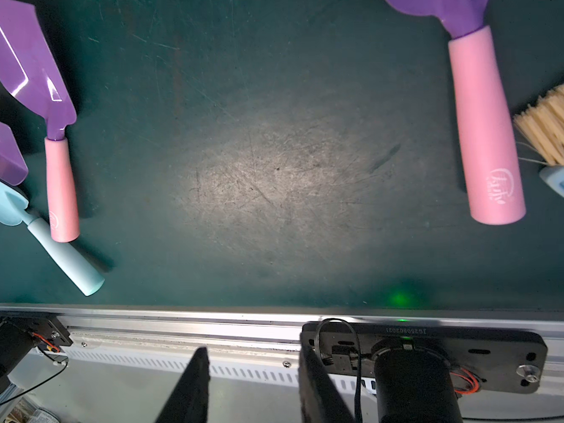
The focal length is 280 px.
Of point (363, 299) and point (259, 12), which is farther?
point (363, 299)

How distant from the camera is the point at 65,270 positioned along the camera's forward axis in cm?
30.3

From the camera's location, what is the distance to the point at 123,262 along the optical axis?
31.8cm

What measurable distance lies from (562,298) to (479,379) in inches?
4.01

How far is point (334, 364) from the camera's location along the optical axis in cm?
31.5

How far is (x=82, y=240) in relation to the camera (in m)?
0.312

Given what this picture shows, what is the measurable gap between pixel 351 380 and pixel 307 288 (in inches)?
5.17

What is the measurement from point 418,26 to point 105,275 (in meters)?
0.386

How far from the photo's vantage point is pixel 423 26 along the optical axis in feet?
0.543

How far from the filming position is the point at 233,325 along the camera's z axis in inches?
13.18

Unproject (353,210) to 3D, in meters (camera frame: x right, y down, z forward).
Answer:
(0.054, -0.001, 0.230)

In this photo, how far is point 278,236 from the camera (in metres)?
0.256

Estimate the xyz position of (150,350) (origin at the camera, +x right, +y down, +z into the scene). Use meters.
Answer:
(-0.199, 0.195, 0.408)

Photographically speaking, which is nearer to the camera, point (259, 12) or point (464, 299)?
point (259, 12)

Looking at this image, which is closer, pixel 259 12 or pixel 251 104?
pixel 259 12

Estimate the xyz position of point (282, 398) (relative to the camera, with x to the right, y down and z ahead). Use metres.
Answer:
(-0.002, 0.239, 0.397)

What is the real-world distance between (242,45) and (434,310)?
258mm

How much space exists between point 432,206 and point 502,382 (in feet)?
0.611

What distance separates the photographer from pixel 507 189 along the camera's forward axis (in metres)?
0.175

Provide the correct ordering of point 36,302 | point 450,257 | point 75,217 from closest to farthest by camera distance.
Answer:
point 450,257 < point 75,217 < point 36,302

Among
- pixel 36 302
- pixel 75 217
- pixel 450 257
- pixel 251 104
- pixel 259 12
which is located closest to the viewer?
pixel 259 12

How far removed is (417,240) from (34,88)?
0.333m

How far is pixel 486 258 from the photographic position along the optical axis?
23.3 centimetres
